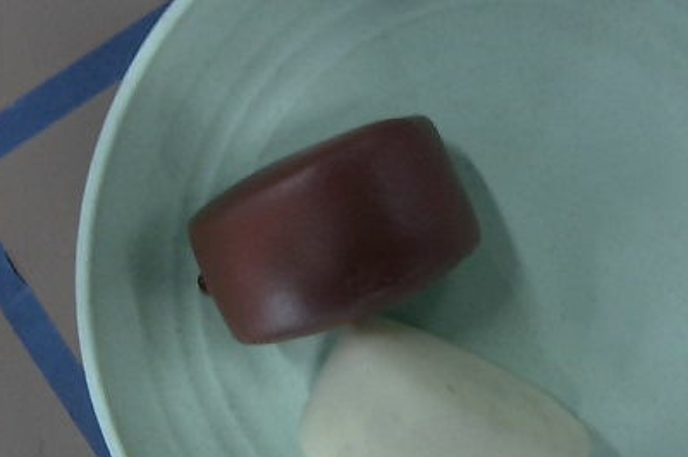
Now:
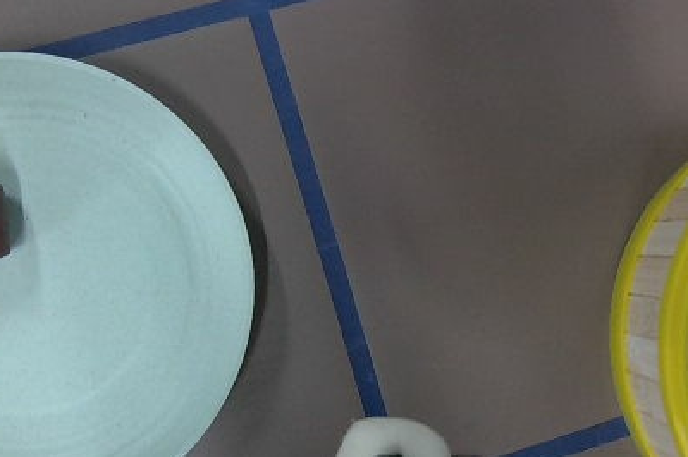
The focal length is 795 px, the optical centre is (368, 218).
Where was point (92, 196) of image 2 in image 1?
[568, 96]
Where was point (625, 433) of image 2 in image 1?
out of view
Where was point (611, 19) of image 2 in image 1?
out of view
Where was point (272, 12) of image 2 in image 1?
out of view
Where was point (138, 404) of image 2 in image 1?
out of view
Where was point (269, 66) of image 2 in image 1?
out of view
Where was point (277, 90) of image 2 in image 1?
out of view
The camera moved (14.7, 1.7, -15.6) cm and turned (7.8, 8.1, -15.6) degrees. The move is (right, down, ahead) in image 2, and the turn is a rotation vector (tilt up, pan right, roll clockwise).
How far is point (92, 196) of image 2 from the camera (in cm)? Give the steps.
In image 1: (568, 96)
Lens distortion: small
With the camera's turn undone = (568, 96) rotated by (-7.8, -8.1, 15.6) degrees = (462, 247)
Parallax in x = 462 - 92 = 370 px
Pixels from centre = 462 - 368 = 94 px
Depth = (focal length * move right - pixels from centre * move ahead) / parallax = (795 * 14.7 - 94 * (-15.6)) / 370 = (11686.5 - (-1466.4)) / 370 = 13152.9 / 370 = 35.5 cm
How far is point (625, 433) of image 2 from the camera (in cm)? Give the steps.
In image 1: out of view, so can't triangulate
Estimated depth: about 37.8 cm
